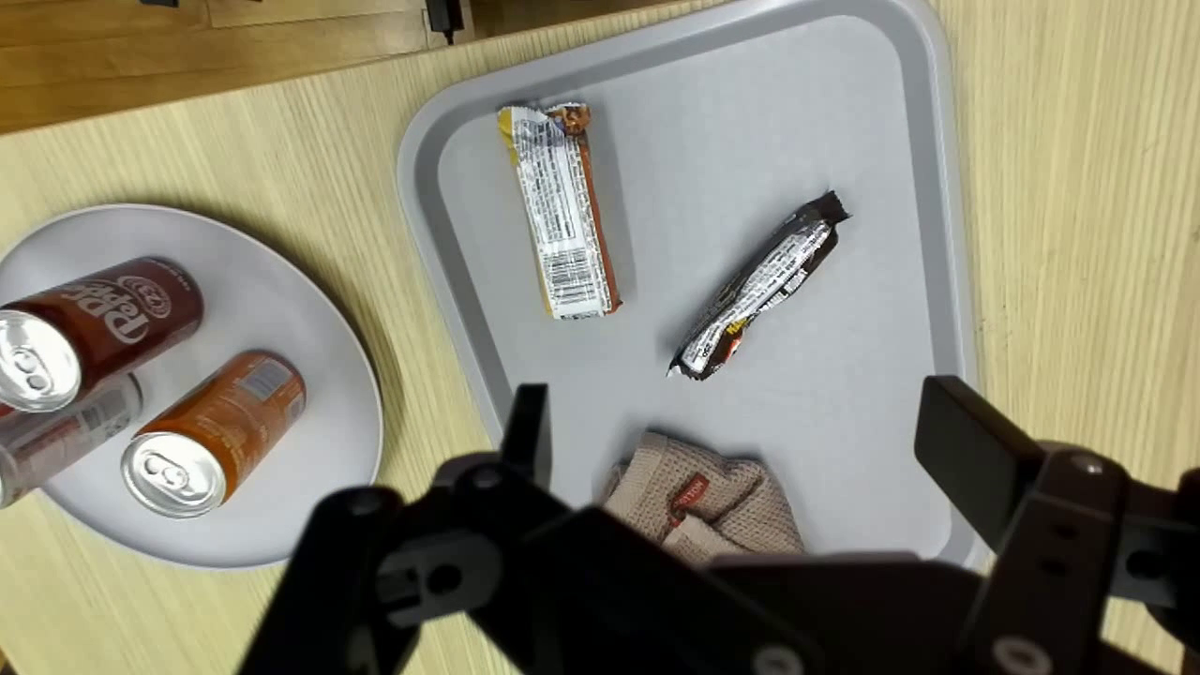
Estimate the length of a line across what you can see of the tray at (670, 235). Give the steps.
True span ~ 30.8 cm
Opposite edges: (443, 314), (967, 274)
Span in pixels = sqrt((967 - 443)**2 + (314 - 274)**2) = 526 px
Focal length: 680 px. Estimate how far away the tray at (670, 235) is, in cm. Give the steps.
Distance = focal length * true span / span in pixels = 680 * 30.8 / 526 = 39.8 cm
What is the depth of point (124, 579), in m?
0.521
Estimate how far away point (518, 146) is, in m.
0.369
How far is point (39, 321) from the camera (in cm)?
32.7
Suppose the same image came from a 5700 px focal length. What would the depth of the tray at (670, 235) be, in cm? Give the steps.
Distance = focal length * true span / span in pixels = 5700 * 30.8 / 526 = 333.8 cm
